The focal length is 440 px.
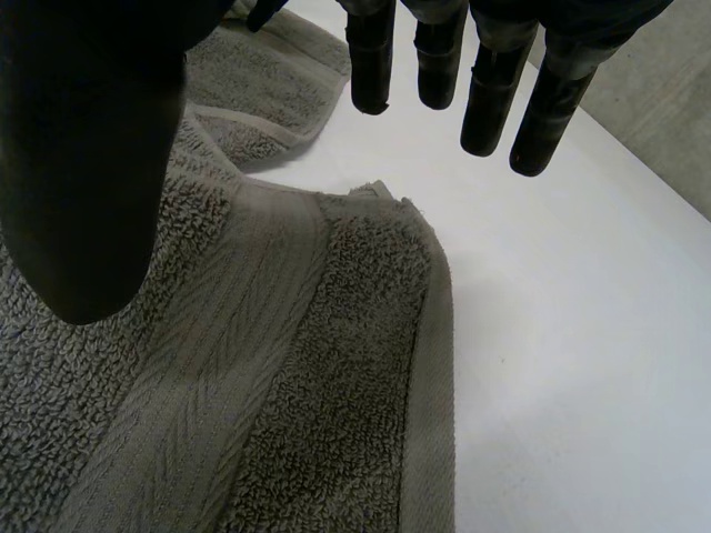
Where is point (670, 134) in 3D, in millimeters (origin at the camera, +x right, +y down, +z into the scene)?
(433, -174, 589)

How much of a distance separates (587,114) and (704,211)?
0.675 feet

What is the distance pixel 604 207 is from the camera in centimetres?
48.6

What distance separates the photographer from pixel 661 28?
0.580 m

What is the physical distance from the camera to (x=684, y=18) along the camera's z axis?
56.0cm

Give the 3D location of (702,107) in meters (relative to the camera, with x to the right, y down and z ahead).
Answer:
(0.451, -0.201, 0.558)

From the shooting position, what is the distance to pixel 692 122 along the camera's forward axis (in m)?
0.567

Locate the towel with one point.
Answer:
(300, 366)

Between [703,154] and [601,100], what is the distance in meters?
0.159

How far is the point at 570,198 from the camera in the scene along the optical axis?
18.65 inches

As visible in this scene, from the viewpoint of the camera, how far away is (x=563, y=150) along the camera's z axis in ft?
1.770

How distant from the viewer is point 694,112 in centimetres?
56.5

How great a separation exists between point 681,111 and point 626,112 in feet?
0.224

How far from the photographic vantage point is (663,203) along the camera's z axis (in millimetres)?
543
